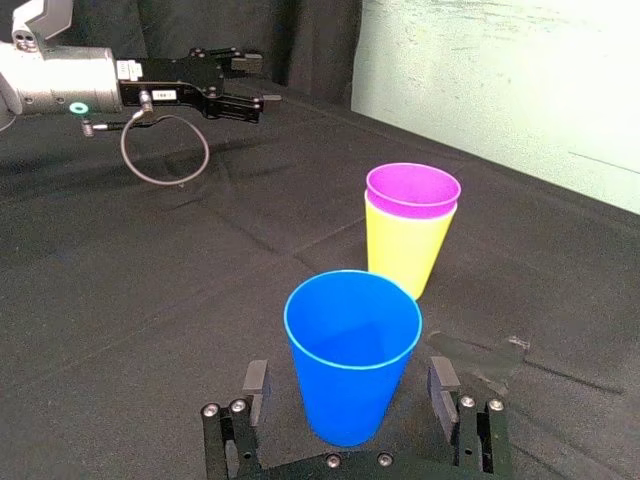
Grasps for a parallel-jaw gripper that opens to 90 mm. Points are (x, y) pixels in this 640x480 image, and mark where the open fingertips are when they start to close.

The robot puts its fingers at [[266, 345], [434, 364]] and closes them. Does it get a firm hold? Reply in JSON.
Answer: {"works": true}

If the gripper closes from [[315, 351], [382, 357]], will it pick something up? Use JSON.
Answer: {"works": false, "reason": "too_narrow"}

